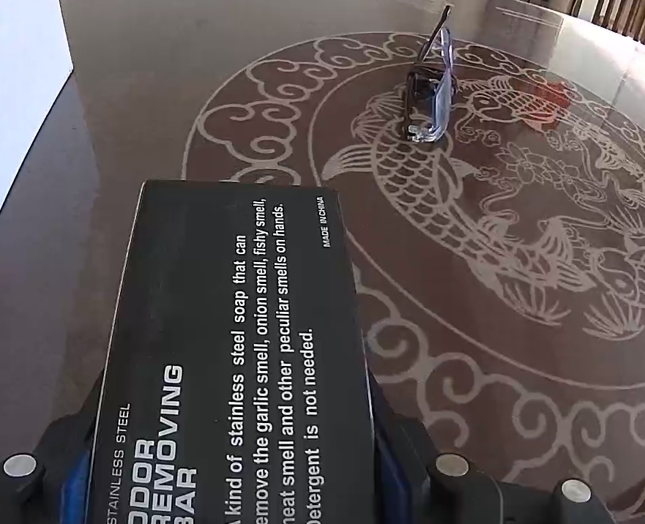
farthest of the black box at (235,378) and the spot at pixel (501,81): the spot at pixel (501,81)
direct distance the spot at pixel (542,109)–the black box at (235,378): 28.6 cm
line length the spot at pixel (427,315) to the spot at pixel (34,6): 23.1 cm
the spot at pixel (537,85) depth value: 30.3 cm
the spot at pixel (542,109) depth estimate: 27.7 cm
depth of the spot at pixel (427,315): 15.6 cm
the spot at pixel (34,6) camera depth: 16.6 cm
camera depth of the spot at pixel (213,174): 18.6 cm
